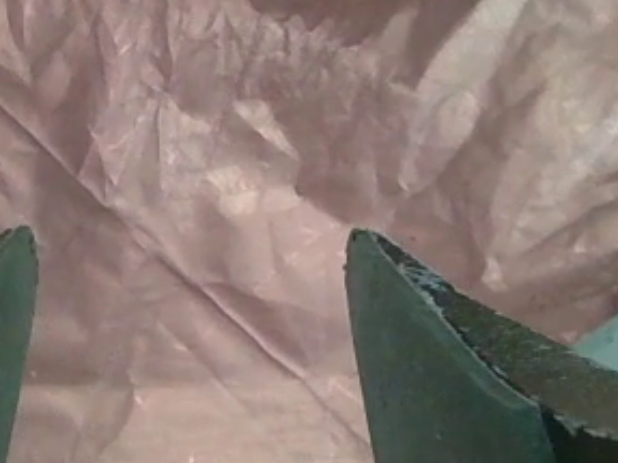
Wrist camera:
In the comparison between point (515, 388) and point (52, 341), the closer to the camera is point (515, 388).
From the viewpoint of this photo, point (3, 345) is 12.2 centimeters away.
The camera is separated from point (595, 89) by 32.4 centimeters.
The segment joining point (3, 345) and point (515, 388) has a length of 7.5 centimeters.
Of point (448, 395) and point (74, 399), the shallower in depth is point (448, 395).
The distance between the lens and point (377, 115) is 31.5 centimeters.
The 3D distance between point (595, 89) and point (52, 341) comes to 22.0 centimeters.
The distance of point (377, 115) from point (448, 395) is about 22.9 centimeters.
